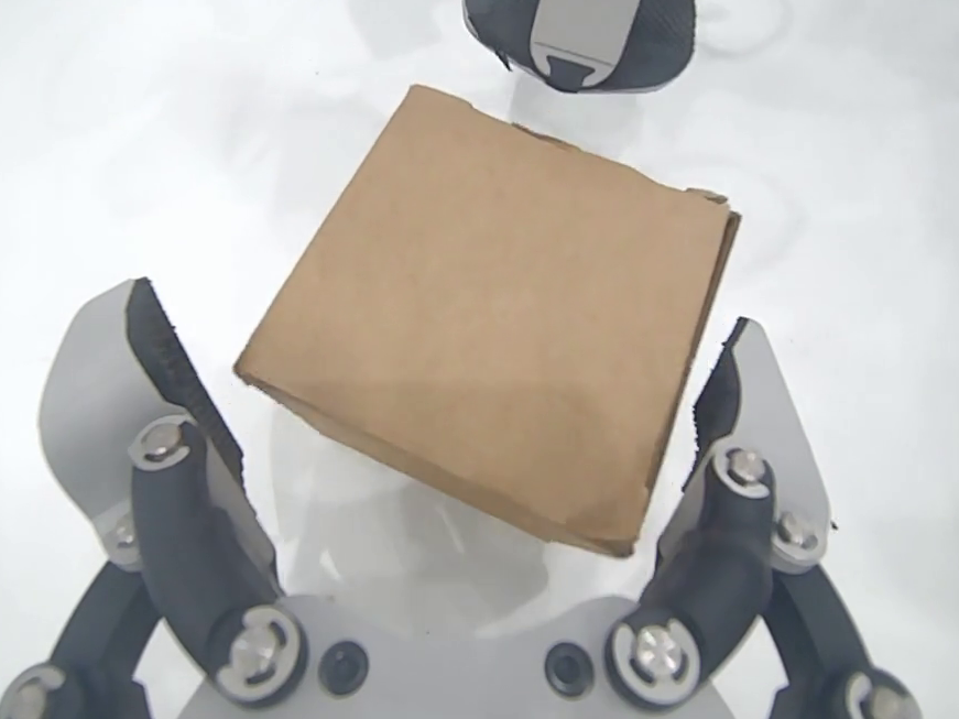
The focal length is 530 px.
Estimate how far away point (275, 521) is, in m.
0.16
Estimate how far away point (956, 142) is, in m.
0.23
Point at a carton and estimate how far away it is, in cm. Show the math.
Pixel: (498, 326)
Endpoints: (307, 246), (684, 387)
Span in the image = √((684 - 307)² + (387 - 246)²) = 403 px
Real span ≈ 7.9 cm
Depth = focal length · real span / span in the image = 530 · 7.9 / 403 = 10.4 cm
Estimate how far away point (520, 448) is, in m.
0.09
